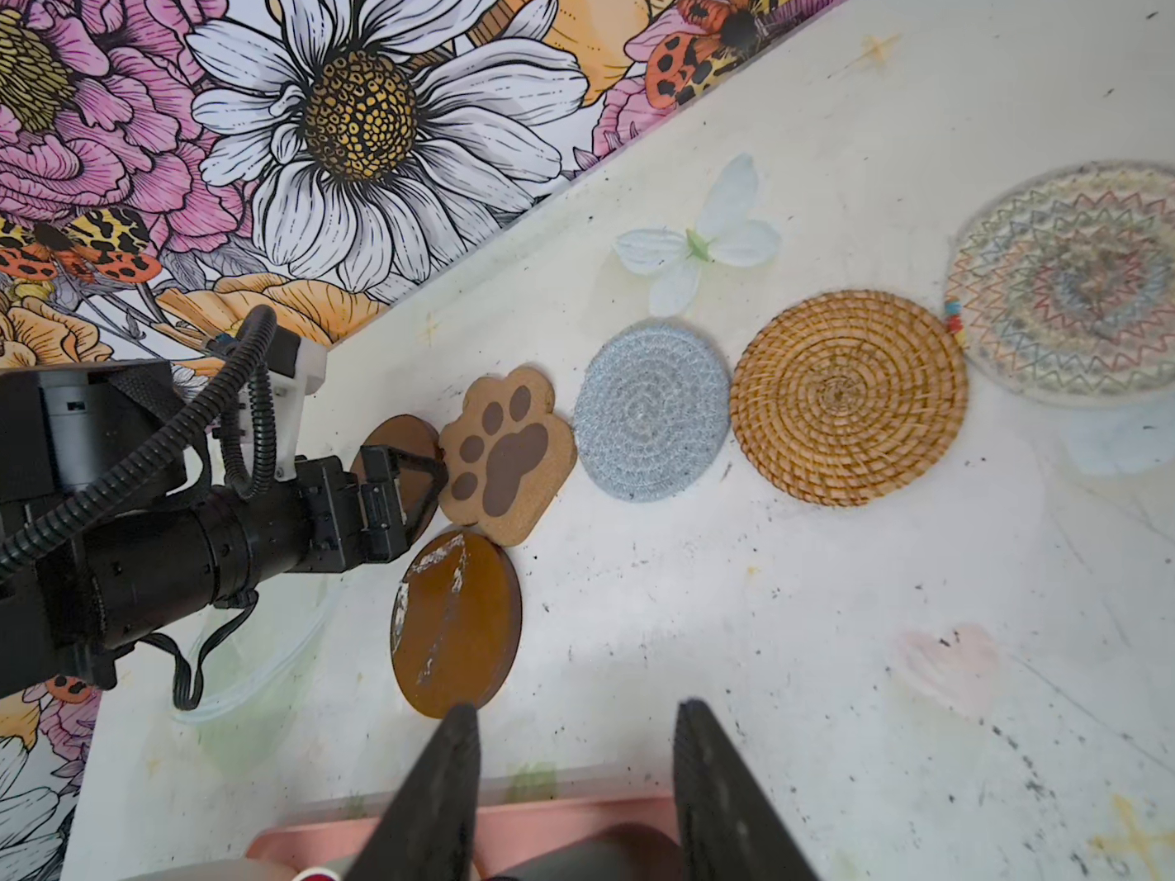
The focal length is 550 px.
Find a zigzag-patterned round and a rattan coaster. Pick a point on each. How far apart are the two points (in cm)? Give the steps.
Zigzag-patterned round: at (1115, 270), depth: about 23.4 cm
Rattan coaster: at (851, 390), depth: about 27.6 cm
Difference in the image plane: about 10.2 cm
Depth difference = 27.6 - 23.4 = 4.2 cm
Straight-line distance = sqrt(difference in the image plane^2 + depth difference^2) = sqrt(10.2^2 + 4.2^2) = 11.0 cm
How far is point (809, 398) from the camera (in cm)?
28.7
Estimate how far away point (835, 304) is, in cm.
29.4
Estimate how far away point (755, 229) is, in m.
0.342
